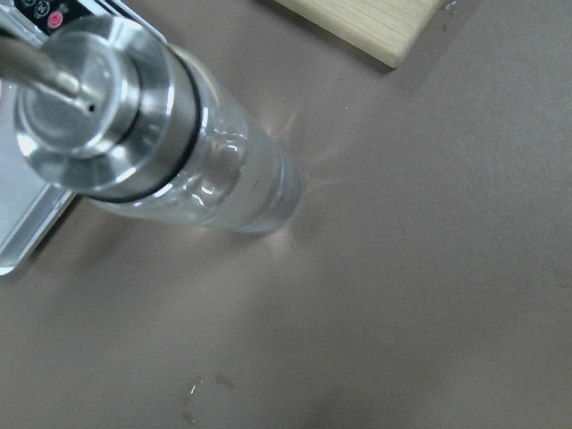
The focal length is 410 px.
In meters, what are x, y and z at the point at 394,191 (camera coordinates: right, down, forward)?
(0.067, -0.013, 0.258)

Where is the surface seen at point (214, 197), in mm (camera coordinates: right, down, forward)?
(-27, -6, 154)

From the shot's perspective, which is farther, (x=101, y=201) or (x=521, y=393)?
(x=521, y=393)

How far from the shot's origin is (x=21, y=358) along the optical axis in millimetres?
305

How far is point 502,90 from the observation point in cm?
24.9

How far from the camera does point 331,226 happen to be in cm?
26.5

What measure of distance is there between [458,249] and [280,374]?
5.37 inches

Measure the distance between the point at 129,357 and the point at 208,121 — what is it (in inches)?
8.71

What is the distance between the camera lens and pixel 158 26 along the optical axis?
30.0cm

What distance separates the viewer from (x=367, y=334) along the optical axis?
0.840ft

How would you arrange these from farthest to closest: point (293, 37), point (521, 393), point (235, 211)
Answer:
1. point (293, 37)
2. point (521, 393)
3. point (235, 211)

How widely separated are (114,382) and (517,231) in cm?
28.2

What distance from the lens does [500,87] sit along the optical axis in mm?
249

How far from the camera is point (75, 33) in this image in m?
0.109

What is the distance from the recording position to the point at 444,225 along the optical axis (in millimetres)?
251

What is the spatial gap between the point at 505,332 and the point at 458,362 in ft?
0.106

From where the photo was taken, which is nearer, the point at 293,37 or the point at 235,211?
the point at 235,211

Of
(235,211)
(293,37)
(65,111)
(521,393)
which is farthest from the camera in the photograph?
(293,37)

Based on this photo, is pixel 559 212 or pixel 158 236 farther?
pixel 158 236

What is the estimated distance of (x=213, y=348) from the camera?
276mm

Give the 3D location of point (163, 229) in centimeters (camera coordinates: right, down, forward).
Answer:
(-8.7, 1.1, 28.9)

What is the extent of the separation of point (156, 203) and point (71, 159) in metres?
0.028

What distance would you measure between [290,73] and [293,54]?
13 mm
